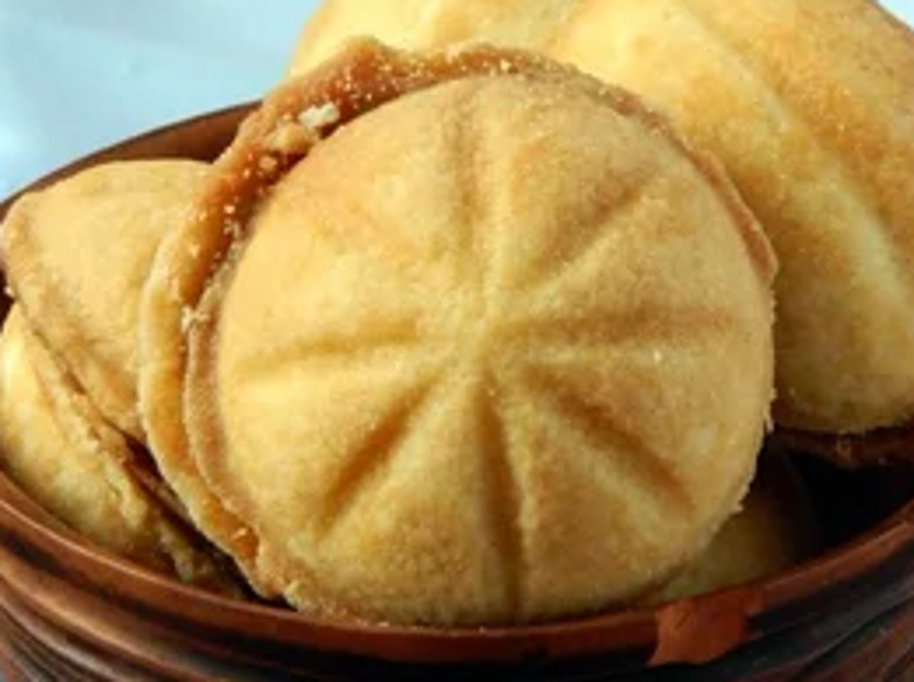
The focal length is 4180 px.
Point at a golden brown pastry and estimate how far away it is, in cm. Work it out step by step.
Location: (457, 344)
Edge pixels: (141, 344), (772, 344)
Apparent size = 772 - 141 = 631 px
True size ≈ 5.4 cm
Distance from the camera = focal length * true size / apparent size = 4180 * 5.4 / 631 = 35.8 cm
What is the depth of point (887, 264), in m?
0.373
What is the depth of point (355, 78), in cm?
37.2
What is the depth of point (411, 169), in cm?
35.9
